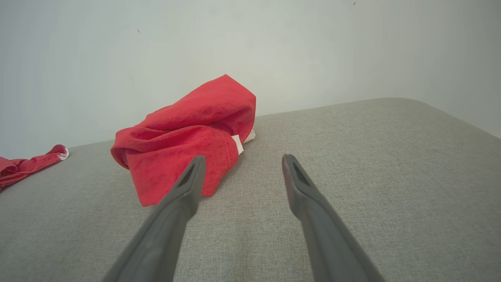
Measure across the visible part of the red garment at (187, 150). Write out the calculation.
Actual span ≈ 18.5 cm
Edge pixels: (133, 180), (254, 113)
Apparent span = √((254 − 133)² + (180 − 113)²) = 138 px
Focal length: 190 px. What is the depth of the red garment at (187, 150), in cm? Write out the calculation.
Distance from the camera = focal length × actual span ÷ apparent span = 190 × 18.5 ÷ 138 = 25.5 cm
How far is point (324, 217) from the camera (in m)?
0.07
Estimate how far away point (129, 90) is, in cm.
60.5
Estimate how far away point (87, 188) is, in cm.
30.2
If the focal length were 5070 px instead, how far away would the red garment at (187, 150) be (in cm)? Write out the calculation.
Distance from the camera = focal length × actual span ÷ apparent span = 5070 × 18.5 ÷ 138 = 679.7 cm
